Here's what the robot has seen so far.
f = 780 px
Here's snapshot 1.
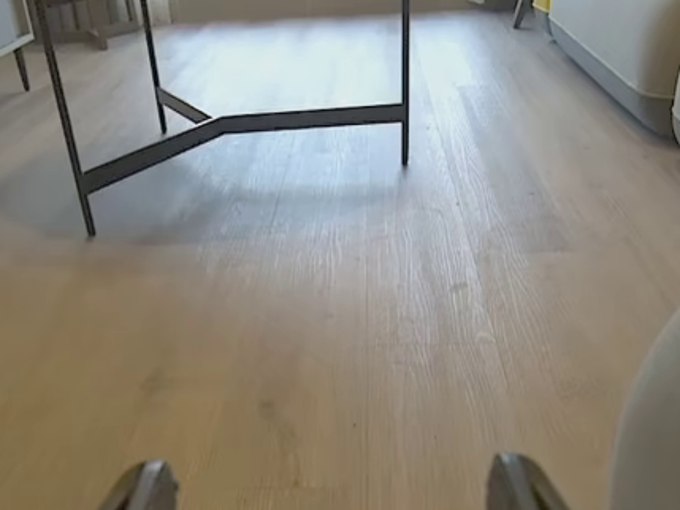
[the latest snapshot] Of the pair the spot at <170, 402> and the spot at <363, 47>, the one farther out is the spot at <363, 47>.
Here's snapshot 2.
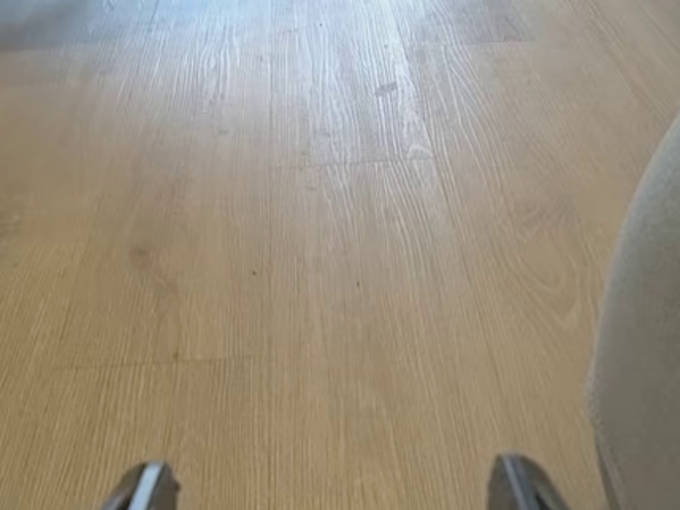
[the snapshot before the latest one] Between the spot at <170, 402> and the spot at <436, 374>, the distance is 0.35m.
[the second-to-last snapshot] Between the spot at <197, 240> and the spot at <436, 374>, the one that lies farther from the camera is the spot at <197, 240>.
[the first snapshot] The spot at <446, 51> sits 2.74m from the camera.
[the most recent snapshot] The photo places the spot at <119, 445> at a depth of 0.57m.
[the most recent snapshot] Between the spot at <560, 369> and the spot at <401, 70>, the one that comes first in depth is the spot at <560, 369>.
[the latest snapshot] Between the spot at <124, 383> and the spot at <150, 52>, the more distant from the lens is the spot at <150, 52>.
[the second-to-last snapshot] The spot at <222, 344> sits 1.11m from the camera.
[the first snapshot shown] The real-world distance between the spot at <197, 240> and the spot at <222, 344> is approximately 0.39m.
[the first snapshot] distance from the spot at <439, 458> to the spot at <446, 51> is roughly 2.10m
